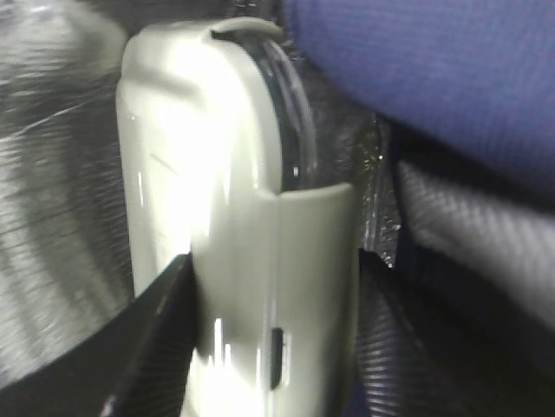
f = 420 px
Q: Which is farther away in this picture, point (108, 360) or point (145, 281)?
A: point (145, 281)
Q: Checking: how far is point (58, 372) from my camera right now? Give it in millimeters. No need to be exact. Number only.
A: 67
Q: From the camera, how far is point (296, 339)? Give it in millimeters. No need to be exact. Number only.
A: 90
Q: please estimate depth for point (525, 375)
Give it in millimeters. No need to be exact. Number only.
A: 65
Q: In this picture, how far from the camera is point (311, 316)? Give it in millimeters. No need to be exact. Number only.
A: 89
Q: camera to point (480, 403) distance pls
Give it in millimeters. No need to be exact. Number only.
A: 57
